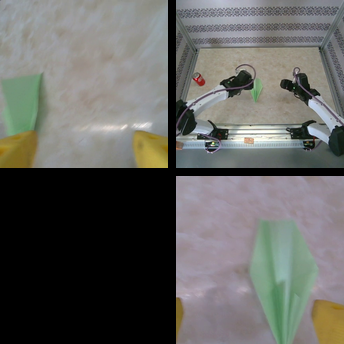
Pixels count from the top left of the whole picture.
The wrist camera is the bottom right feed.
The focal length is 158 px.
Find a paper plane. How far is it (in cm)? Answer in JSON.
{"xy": [282, 280], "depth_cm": 25.0}
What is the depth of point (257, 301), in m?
0.238
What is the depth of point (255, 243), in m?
0.259
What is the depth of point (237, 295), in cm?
23.6
